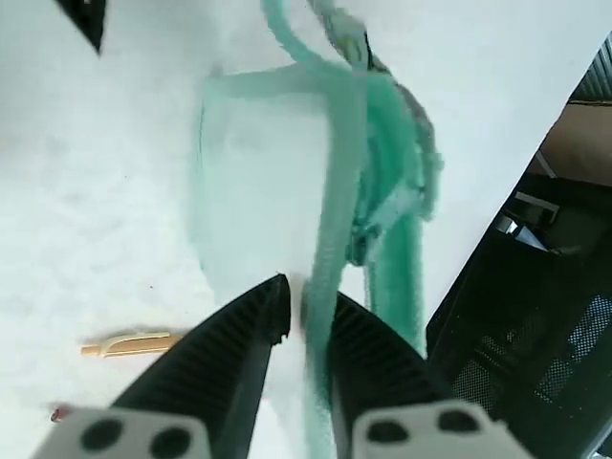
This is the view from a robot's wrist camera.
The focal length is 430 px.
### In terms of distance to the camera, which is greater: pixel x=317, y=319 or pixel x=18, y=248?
pixel x=18, y=248

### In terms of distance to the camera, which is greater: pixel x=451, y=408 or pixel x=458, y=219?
pixel x=458, y=219

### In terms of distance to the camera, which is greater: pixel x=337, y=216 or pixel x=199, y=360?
pixel x=337, y=216

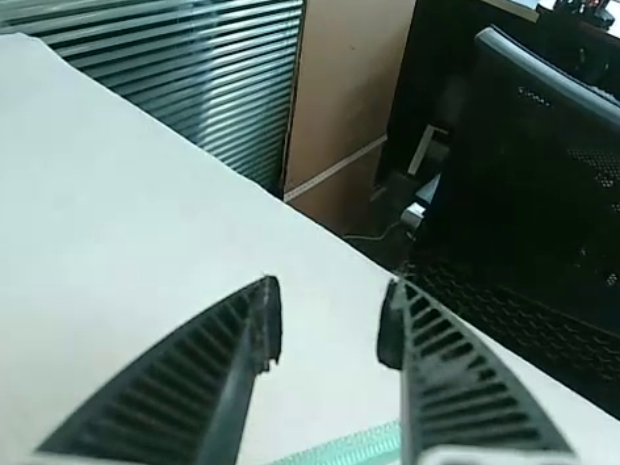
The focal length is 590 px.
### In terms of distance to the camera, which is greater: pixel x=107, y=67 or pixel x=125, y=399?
pixel x=107, y=67

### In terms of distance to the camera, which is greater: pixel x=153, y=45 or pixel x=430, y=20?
pixel x=430, y=20

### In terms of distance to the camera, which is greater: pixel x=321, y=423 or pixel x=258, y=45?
pixel x=258, y=45

